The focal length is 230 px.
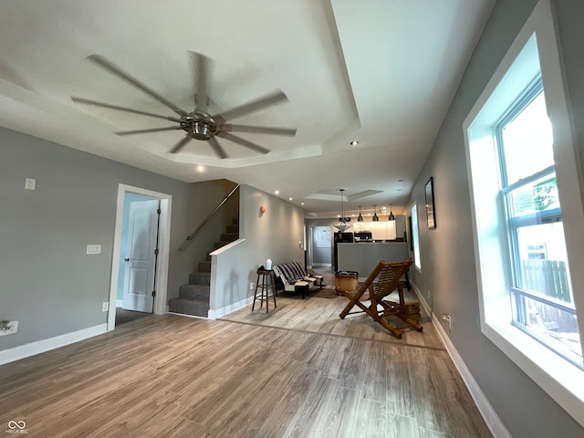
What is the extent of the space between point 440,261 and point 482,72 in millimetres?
1974

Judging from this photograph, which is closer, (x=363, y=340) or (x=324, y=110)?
(x=324, y=110)

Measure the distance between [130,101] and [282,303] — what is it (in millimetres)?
3992

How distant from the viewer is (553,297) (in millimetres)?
1076

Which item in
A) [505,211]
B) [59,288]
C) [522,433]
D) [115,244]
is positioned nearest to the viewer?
[522,433]

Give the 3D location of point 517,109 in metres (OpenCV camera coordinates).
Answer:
(1.28, -0.62, 1.30)

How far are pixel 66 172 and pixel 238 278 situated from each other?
9.43ft

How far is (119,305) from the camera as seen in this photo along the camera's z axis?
14.5ft

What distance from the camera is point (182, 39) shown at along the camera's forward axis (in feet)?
4.85

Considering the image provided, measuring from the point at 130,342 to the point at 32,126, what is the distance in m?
2.59

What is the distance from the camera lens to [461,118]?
1774 millimetres

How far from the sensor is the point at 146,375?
2.09m

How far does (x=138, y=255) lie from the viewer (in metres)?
4.25

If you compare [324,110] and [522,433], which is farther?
[324,110]

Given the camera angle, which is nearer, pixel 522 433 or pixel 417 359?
pixel 522 433

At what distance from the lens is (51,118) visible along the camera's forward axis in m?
2.19

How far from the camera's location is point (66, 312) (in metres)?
2.73

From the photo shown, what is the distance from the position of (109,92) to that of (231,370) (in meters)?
2.72

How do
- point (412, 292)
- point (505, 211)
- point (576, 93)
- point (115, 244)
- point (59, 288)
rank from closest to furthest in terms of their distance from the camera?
point (576, 93), point (505, 211), point (59, 288), point (115, 244), point (412, 292)

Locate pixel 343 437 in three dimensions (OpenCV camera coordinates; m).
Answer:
(0.32, 1.34, 1.40)

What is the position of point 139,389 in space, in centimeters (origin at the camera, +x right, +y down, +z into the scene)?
(-126, 140, 189)

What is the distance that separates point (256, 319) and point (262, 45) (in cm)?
349

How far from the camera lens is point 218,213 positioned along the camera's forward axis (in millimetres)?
5539
